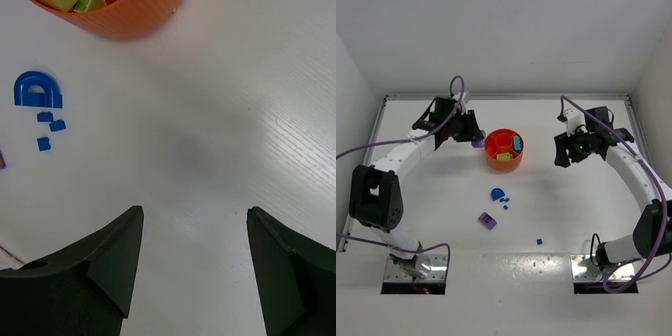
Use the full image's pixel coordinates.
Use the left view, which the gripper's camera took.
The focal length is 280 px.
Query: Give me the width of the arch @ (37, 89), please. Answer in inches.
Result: about 1.9 inches
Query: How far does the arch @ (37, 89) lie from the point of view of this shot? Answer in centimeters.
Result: about 31.4 centimeters
